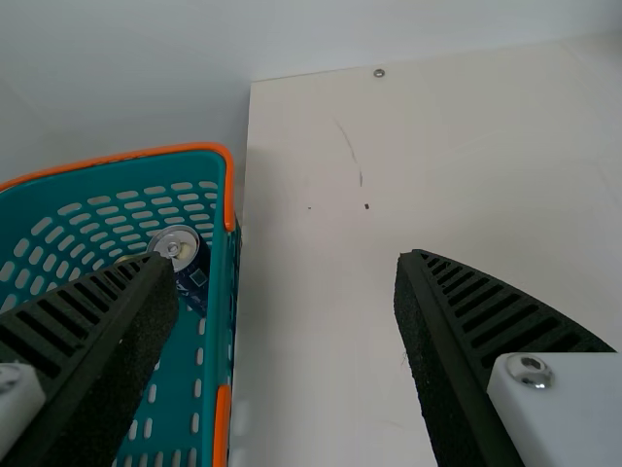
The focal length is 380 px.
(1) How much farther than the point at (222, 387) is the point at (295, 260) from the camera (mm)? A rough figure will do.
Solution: 113
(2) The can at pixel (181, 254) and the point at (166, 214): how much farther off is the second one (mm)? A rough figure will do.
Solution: 109
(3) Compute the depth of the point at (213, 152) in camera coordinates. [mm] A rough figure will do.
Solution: 385
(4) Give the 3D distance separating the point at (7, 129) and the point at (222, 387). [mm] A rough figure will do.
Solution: 500
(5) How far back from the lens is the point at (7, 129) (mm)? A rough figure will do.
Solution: 509
